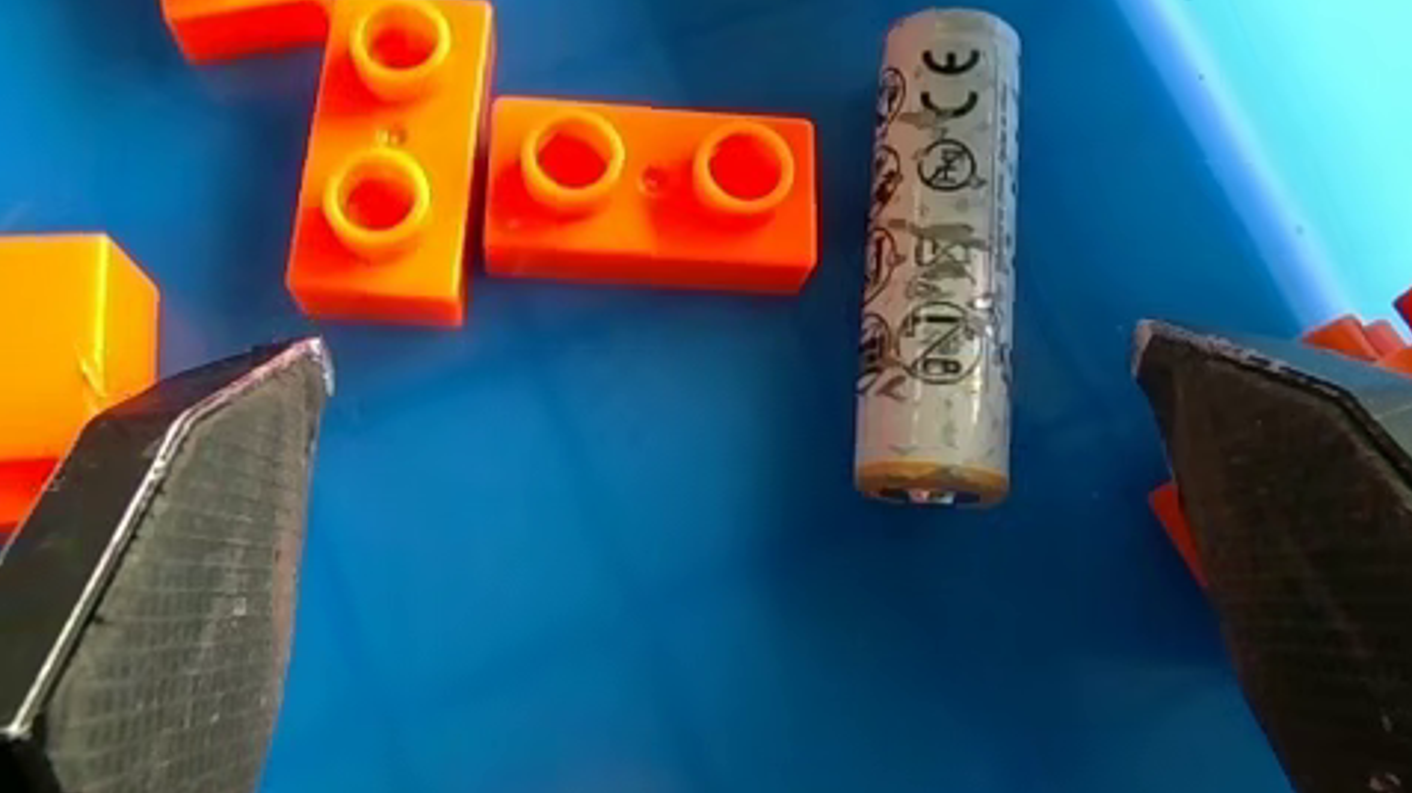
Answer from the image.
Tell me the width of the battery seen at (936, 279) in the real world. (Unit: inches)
0.6
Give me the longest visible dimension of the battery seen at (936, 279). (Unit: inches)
2.1
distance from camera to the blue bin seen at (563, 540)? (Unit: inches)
4.7
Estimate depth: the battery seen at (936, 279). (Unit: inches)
4.6
